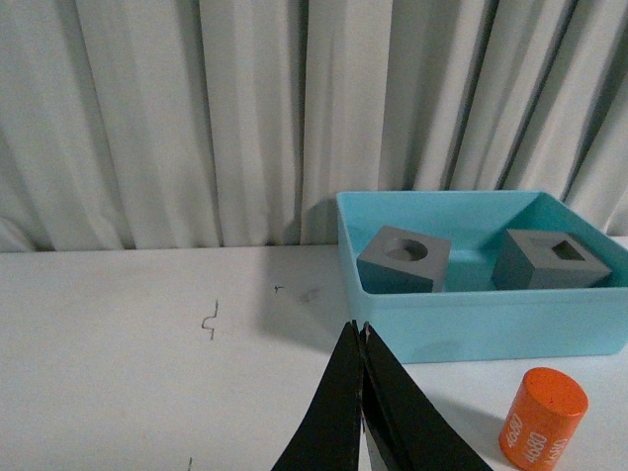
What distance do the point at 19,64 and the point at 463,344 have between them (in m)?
0.59

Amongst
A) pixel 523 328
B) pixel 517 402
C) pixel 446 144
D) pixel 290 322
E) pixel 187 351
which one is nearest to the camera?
pixel 517 402

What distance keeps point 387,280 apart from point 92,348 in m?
0.34

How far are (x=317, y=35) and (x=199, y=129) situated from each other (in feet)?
0.63

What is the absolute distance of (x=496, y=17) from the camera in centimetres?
47.7

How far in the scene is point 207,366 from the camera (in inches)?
16.63

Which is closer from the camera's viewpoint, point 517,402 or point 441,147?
point 517,402

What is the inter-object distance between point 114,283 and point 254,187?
23.8 centimetres

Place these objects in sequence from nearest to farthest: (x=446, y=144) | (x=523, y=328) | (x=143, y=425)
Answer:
(x=143, y=425), (x=523, y=328), (x=446, y=144)

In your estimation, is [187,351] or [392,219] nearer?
[187,351]

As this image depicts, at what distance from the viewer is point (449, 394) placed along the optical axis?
394mm

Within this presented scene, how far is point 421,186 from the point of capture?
59.1 centimetres

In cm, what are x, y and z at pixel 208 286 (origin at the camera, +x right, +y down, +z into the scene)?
(-14.6, 7.1, 54.6)

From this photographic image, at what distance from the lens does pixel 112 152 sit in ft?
1.72

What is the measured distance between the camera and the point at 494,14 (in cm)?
48.5

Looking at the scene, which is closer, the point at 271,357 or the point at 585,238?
the point at 271,357

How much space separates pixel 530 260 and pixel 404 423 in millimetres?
449

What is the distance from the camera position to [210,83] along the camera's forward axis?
47.8cm

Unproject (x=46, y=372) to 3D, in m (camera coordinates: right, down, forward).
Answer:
(-0.285, 0.146, 0.415)

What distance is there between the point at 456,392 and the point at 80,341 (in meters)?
0.42

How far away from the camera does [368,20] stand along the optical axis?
0.45m

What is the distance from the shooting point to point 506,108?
527mm

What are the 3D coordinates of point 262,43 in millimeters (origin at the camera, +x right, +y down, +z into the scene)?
(-60, -225, 464)
